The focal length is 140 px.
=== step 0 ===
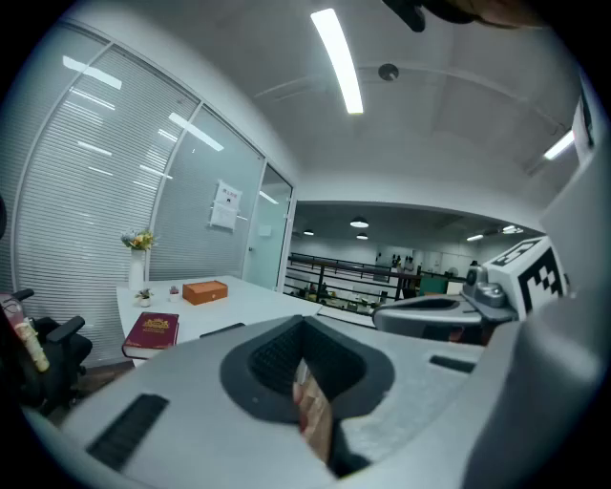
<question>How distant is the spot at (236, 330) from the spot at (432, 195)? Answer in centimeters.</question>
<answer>roughly 279 cm</answer>
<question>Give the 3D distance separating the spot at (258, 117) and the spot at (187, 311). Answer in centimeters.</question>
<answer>roughly 231 cm</answer>
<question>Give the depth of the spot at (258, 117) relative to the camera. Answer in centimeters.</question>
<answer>roughly 155 cm</answer>
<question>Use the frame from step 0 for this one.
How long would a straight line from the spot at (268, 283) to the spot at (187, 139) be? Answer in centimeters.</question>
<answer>roughly 245 cm</answer>
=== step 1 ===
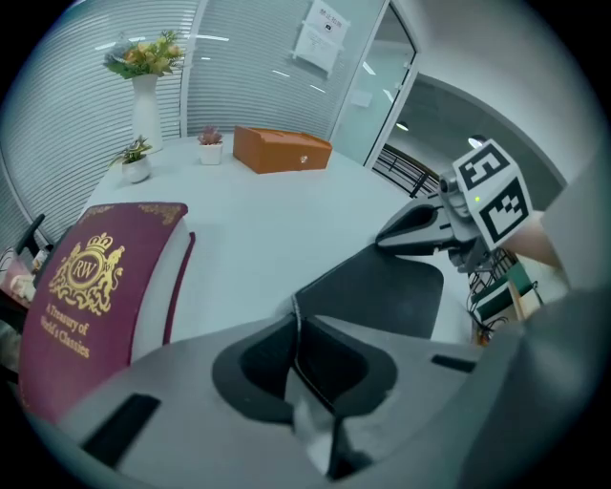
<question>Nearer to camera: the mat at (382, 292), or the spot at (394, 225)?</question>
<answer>the mat at (382, 292)</answer>
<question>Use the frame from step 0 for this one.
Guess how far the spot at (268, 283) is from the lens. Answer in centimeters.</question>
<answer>roughly 265 cm</answer>
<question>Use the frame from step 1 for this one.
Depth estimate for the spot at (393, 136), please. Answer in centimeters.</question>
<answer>roughly 343 cm</answer>
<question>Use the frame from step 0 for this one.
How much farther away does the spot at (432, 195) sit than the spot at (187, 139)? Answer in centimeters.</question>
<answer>roughly 87 cm</answer>
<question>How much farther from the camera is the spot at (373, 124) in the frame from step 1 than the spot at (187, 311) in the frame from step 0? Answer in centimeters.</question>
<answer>91 cm</answer>
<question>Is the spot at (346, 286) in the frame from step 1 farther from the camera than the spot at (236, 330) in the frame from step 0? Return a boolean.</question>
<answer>true</answer>
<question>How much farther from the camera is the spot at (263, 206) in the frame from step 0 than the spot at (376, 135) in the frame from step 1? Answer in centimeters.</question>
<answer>117 cm</answer>
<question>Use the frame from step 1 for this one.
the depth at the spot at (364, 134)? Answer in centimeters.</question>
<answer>roughly 158 cm</answer>
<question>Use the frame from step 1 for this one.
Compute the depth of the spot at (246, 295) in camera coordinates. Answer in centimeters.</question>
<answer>roughly 12 cm</answer>
